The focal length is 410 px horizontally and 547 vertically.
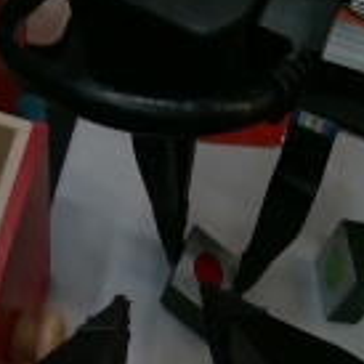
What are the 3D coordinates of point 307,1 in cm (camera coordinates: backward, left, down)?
(-13.7, -3.9, -4.2)

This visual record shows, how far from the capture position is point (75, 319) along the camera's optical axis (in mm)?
228

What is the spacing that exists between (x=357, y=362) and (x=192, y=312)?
0.151 meters

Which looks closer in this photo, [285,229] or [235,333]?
[235,333]

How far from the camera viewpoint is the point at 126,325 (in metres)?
0.136

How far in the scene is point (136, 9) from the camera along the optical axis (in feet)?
0.381

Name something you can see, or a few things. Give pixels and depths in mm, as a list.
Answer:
- dark green block (354, 274): 240 mm
- white cutting board (96, 221): 266 mm

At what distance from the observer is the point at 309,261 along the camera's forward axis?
0.287m

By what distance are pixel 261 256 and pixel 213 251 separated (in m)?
0.034

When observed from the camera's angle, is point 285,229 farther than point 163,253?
No

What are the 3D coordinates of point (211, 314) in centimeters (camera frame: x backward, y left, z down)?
(-13.1, -0.9, 3.2)

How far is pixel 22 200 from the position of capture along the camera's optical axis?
15.2 centimetres

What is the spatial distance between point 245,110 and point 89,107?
3.8cm

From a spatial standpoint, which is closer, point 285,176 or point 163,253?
point 285,176

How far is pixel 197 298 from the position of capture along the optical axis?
227mm

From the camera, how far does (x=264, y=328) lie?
0.105 meters

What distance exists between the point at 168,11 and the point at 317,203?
9.18 inches

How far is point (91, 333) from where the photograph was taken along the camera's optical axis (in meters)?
0.108
